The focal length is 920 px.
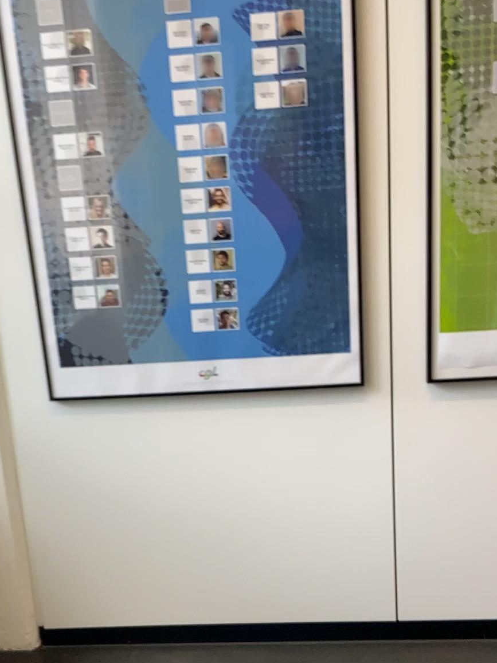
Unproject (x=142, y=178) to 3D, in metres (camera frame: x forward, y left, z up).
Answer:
(2.51, 0.29, 0.41)

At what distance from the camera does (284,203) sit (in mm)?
2513

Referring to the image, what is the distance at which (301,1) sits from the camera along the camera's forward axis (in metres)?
2.40

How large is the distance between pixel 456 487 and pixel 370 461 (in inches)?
10.3

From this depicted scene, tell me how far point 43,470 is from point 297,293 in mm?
935

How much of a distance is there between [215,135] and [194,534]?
1.17 m

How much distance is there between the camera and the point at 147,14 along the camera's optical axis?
95.2 inches

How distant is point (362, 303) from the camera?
8.44 feet

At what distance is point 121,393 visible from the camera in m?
2.67

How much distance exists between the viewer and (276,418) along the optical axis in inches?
105

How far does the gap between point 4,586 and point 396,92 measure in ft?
6.09

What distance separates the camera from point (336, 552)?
2760mm

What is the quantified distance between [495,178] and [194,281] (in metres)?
0.84

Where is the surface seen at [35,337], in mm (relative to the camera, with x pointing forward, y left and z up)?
(2642, 614, -16)

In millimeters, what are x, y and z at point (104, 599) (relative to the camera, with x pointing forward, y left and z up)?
(2834, 455, -843)

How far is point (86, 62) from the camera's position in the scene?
2451 mm

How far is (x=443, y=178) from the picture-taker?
248 cm
